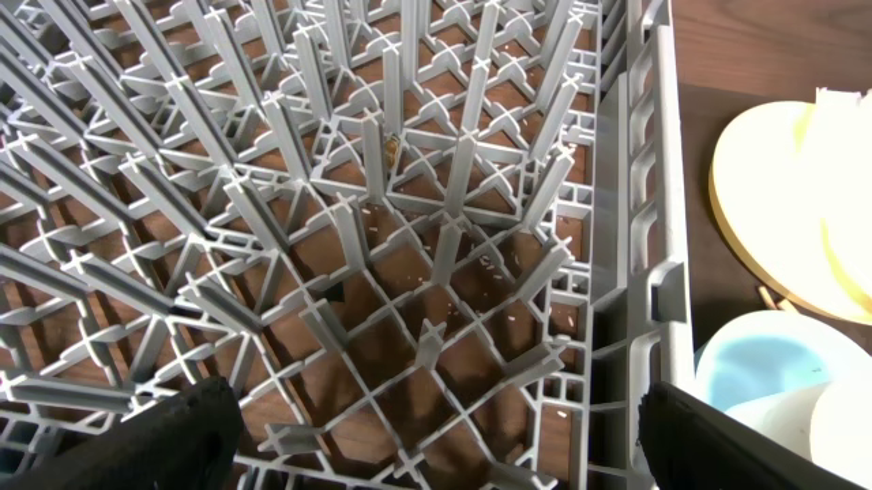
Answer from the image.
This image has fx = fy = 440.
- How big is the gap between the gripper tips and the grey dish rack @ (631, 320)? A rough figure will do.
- 17cm
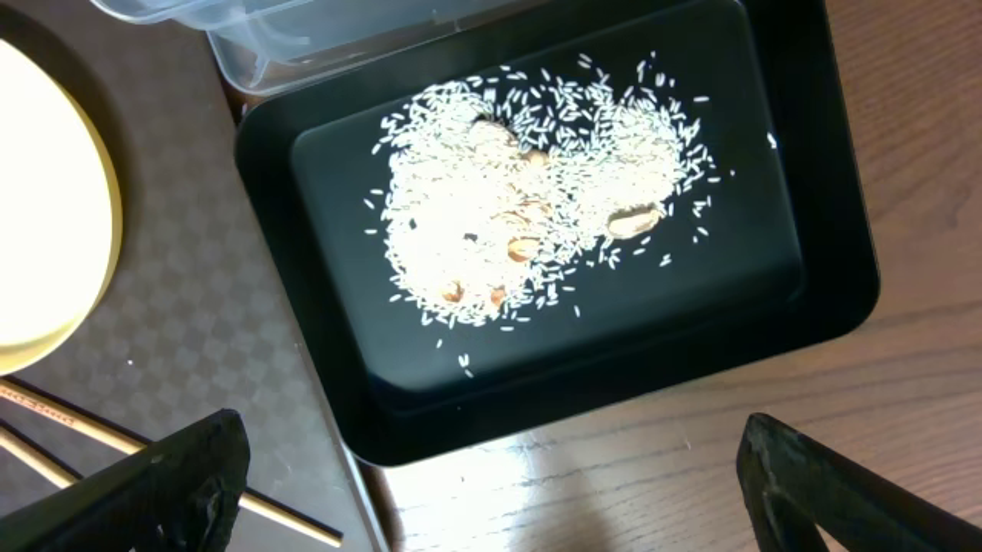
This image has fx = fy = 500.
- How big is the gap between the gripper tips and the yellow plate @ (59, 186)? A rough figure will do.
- 30cm
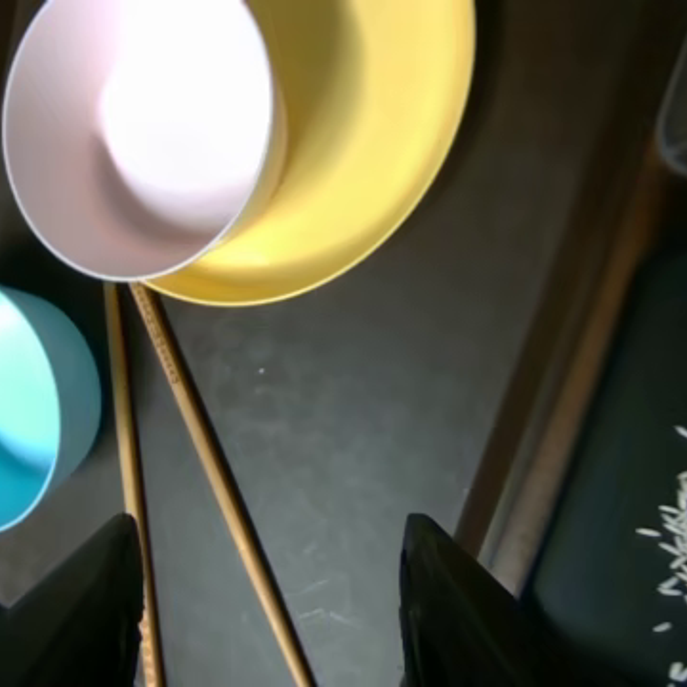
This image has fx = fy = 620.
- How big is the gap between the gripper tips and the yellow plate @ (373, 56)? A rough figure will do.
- 21cm
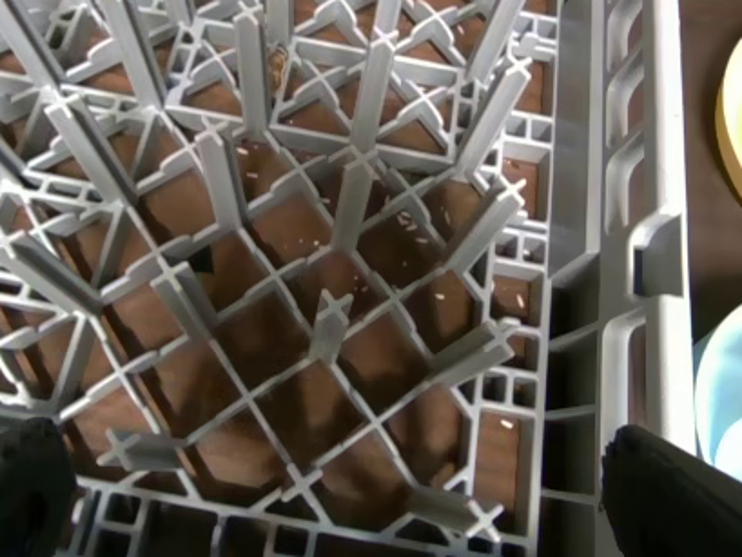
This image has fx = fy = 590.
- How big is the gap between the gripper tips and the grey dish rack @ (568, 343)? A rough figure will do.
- 18cm
